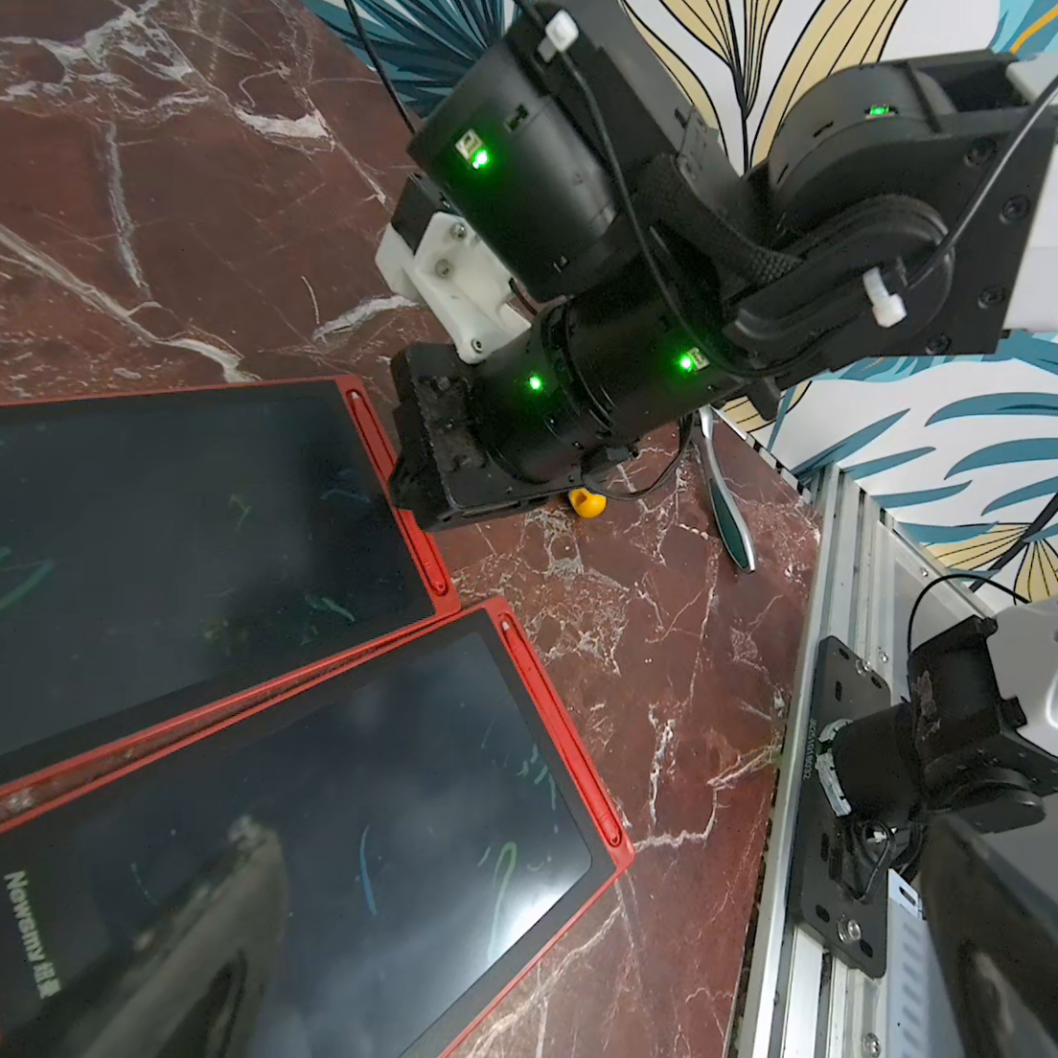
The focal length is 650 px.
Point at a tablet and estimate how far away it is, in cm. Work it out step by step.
Position in the image: (32, 582)
Opposite edges: (3, 406), (134, 740)
Span in the image = sqrt((134 - 3)^2 + (740 - 406)^2) = 359 px
Real span ≈ 14.1 cm
Depth = focal length * real span / span in the image = 650 * 14.1 / 359 = 25.5 cm
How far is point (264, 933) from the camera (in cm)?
8.9
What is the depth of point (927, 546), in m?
0.69
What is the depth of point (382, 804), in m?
0.27
